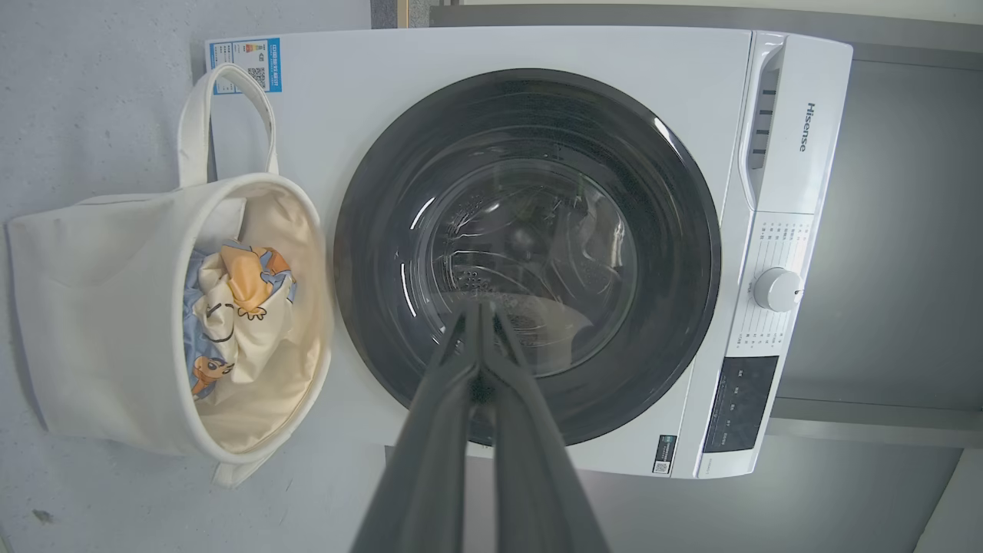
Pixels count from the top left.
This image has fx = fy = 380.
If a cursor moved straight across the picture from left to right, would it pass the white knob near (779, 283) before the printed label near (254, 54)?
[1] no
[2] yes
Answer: [1] no
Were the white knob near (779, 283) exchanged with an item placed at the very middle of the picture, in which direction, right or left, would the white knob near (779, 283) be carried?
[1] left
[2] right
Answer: [1] left
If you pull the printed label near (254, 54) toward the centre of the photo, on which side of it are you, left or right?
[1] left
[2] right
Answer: [2] right
